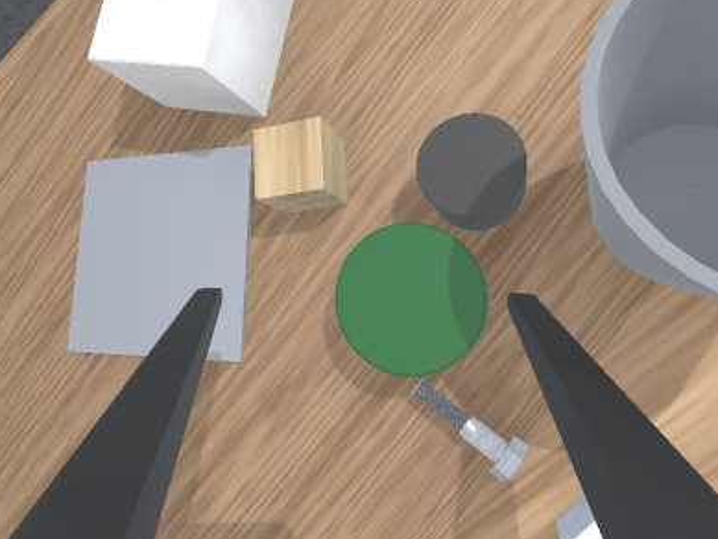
Operator: Say the depth of the bolt @ (477, 432). Use metres.
Robot: Around 0.176 metres
Operator: Estimate how far from the lens the tile @ (161, 248) is. Use metres.
Robot: Around 0.228 metres
Operator: Please compare the cylinder @ (412, 299) and the point at (610, 15) and say which is nearer to the camera.
Robot: The point at (610, 15)
Operator: Depth of the block @ (299, 167) from the viewer (metres)?
Robot: Around 0.184 metres
